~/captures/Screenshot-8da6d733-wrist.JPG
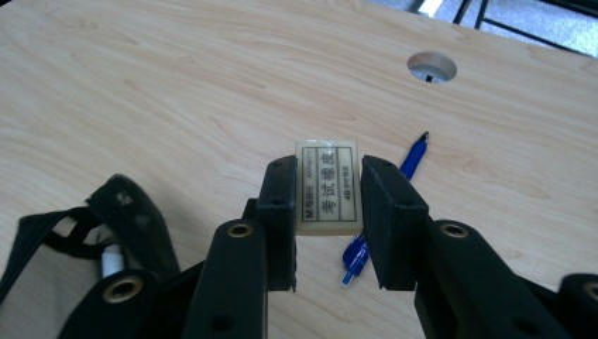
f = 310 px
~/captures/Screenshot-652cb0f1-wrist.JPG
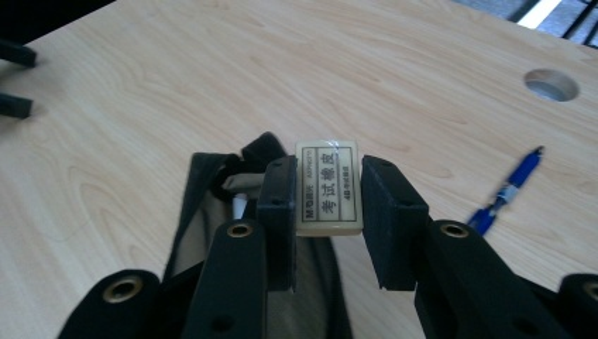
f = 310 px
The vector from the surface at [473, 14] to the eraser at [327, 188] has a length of 40.7 centimetres.
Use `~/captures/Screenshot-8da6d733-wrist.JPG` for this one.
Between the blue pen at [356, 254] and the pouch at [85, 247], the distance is 18.7 centimetres.
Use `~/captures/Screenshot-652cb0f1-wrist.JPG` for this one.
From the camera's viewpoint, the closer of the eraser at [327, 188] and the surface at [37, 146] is the eraser at [327, 188].
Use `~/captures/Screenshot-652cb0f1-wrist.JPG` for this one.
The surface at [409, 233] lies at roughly 7.5 centimetres from the camera.
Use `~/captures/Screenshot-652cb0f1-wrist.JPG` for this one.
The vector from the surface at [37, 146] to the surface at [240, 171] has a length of 23.2 centimetres.
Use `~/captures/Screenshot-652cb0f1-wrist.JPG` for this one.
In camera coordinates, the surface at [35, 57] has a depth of 38.2 centimetres.
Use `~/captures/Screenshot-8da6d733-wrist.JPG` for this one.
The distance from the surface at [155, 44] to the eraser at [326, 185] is 34.2 centimetres.
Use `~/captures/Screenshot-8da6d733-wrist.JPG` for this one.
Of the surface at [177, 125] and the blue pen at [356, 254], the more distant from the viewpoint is the surface at [177, 125].
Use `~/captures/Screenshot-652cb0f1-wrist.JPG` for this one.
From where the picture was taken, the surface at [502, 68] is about 33.3 centimetres away.
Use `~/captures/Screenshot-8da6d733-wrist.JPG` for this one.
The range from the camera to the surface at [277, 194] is 8.1 centimetres.
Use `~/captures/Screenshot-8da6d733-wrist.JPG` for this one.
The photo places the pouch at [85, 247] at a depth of 21.1 centimetres.
